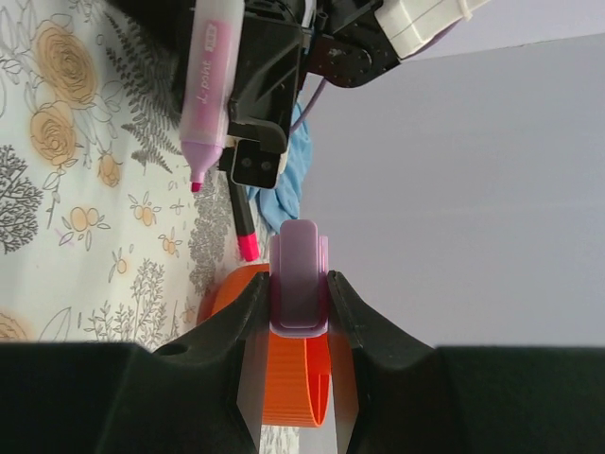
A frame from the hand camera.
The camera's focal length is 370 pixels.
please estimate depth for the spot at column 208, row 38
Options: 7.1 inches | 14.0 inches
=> 7.1 inches
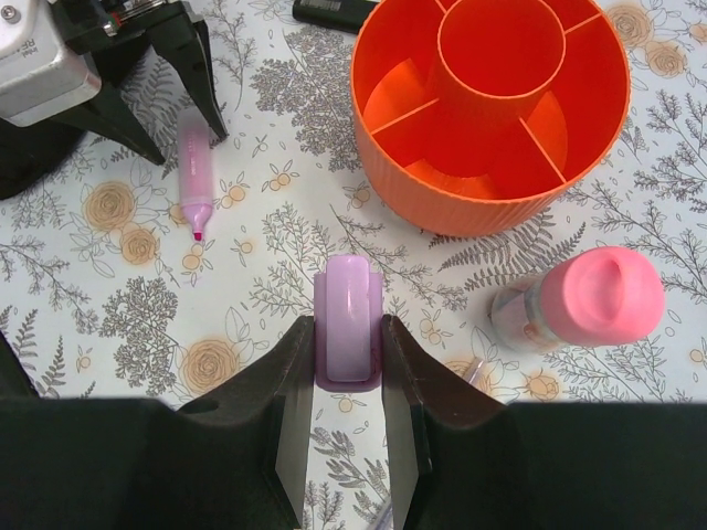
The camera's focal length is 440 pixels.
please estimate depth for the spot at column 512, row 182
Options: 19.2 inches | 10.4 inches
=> 10.4 inches
